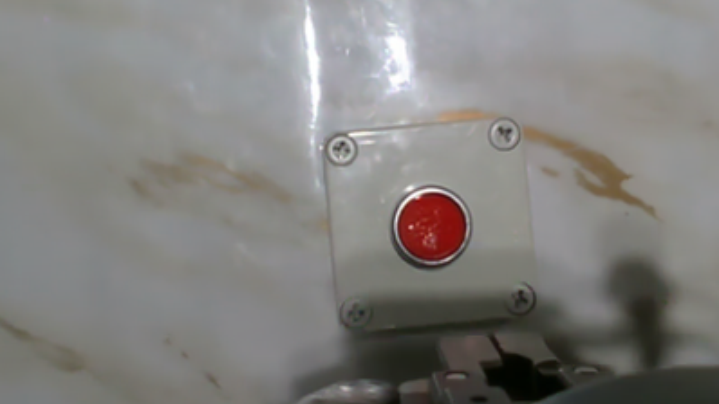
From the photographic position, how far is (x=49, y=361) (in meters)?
0.383

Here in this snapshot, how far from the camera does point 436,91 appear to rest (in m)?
0.379

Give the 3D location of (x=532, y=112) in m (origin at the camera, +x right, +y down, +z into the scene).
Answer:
(0.080, -0.042, 0.380)

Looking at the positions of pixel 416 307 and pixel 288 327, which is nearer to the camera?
pixel 416 307

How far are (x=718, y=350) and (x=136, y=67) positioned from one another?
0.300m

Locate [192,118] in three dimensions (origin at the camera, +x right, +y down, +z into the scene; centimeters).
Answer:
(-7.8, -3.9, 37.9)

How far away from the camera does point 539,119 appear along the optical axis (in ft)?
1.246

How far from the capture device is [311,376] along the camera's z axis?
38.3 centimetres

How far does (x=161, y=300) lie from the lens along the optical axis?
382 mm

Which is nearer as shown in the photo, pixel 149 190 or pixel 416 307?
pixel 416 307

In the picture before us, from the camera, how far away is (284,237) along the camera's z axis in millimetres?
381

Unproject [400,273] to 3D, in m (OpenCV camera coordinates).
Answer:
(0.015, 0.026, 0.296)

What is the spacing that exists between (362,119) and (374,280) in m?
0.107

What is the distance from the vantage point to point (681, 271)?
382 millimetres

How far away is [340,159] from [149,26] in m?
0.139

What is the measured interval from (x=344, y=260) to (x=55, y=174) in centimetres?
16.4

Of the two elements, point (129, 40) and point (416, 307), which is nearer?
point (416, 307)

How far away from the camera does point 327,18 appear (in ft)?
1.240

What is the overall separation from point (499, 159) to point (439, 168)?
0.072ft

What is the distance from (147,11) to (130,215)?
0.313 ft

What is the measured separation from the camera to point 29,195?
0.381 m
